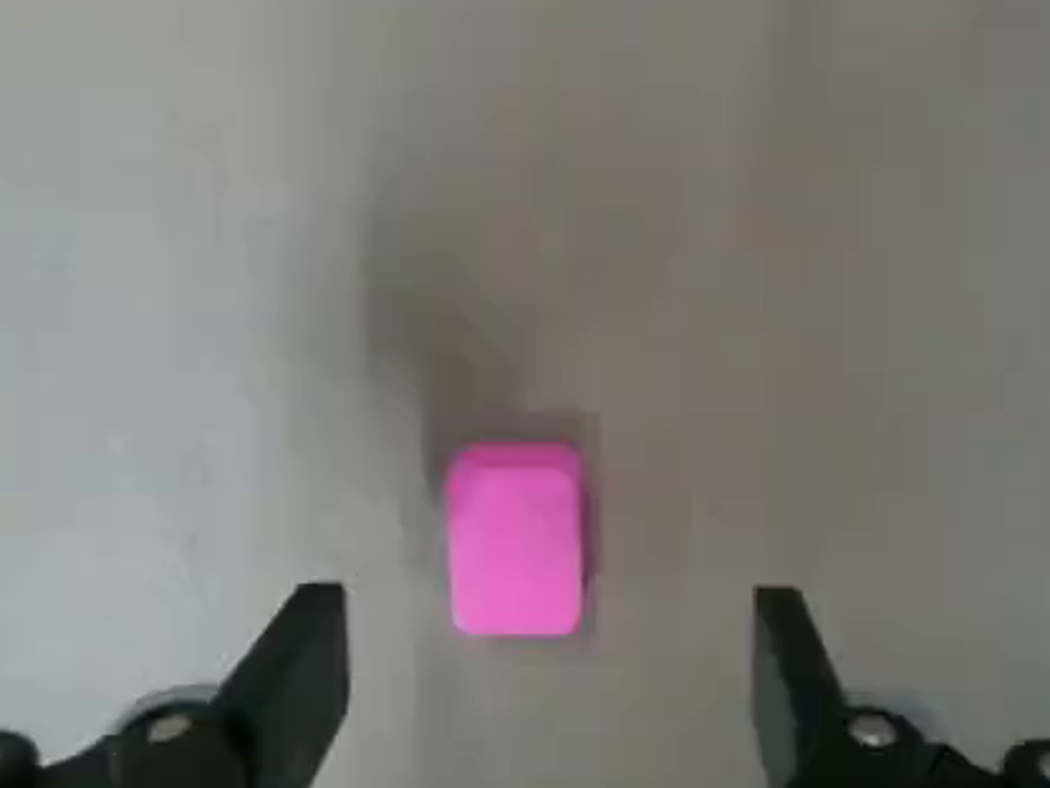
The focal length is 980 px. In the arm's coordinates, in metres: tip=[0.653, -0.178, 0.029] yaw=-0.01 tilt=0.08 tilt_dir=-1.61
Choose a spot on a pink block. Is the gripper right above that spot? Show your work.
Pink block: at (513, 493)
Going straight down, the gripper lands at: (560, 567)
Error right in the picture ≈ -0.008 m
Error up in the picture ≈ 0.014 m
Picture right, in the arm's axes = (cos(yaw), sin(yaw)) = (cos(-0.01), sin(-0.01)) = (1.000, -0.010)
Picture up, in the arm's axes = (-sin(yaw), cos(yaw)) = (0.010, 1.000)
Move = error right × picture right + error up × picture up = -0.008 × (1.000, -0.010) + 0.014 × (0.010, 1.000) = (-0.008, 0.014) m
Target = tip + move = (0.653, -0.178) + (-0.008, 0.014) = (0.645, -0.164) m
Distance to move = √((-0.008)² + 0.014²) = 0.016 m
Lined up (within 0.02 m)? 0.016 < 0.02, so yes
